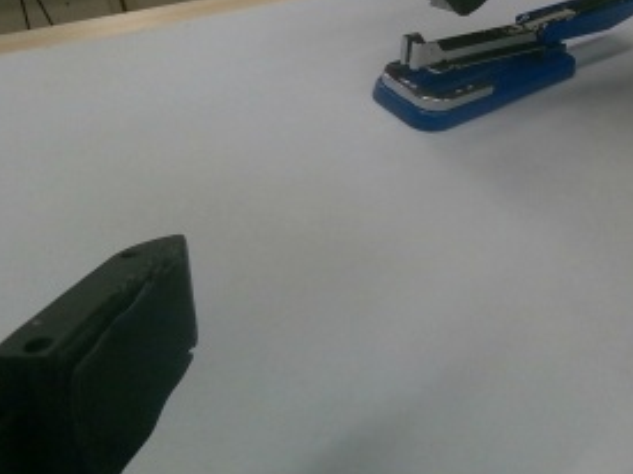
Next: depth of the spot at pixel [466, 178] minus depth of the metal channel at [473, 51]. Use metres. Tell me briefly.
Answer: Around -0.038 m, I think.
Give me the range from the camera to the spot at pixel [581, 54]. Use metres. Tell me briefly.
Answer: Estimated at 0.329 m.
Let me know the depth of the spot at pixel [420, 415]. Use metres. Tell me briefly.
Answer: 0.153 m, roughly.
